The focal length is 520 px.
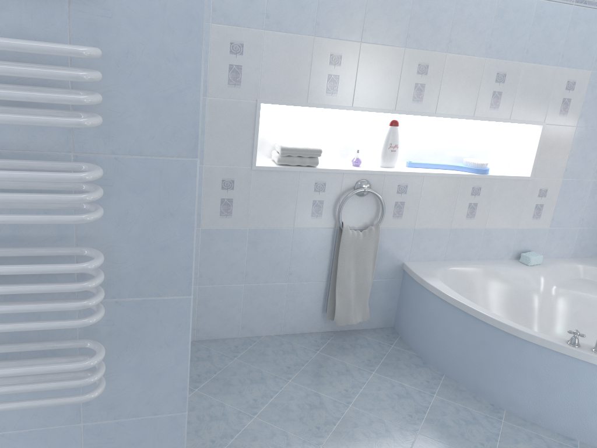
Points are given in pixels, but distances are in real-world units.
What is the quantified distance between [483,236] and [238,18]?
1973 mm

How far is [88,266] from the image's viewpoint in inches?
39.6

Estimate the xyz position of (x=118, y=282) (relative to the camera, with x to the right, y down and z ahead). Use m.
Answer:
(-0.41, 0.13, 1.17)

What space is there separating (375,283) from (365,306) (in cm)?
15

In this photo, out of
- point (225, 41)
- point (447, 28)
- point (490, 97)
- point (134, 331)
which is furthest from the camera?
point (490, 97)

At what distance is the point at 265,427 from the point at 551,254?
2.31 meters

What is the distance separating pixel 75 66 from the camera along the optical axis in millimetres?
1000

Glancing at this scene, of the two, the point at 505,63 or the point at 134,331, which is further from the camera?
the point at 505,63

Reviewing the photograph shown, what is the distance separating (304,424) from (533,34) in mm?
2420

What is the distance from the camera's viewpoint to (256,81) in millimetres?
2531

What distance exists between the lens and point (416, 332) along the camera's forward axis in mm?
3015

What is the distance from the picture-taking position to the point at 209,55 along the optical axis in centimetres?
243

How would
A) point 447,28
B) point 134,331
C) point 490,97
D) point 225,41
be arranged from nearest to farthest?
point 134,331 → point 225,41 → point 447,28 → point 490,97

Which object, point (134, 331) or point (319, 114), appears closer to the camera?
point (134, 331)

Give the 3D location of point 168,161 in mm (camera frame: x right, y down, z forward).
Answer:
(-280, -135, 1111)

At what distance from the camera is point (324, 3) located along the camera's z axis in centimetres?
251

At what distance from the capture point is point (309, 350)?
2.93 metres

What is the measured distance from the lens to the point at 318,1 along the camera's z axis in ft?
8.18

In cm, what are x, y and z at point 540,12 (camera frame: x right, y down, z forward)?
(134, -117, 287)

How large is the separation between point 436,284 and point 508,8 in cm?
155

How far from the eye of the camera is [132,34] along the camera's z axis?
1.01m

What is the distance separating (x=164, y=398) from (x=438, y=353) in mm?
1935

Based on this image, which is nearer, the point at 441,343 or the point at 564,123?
the point at 441,343
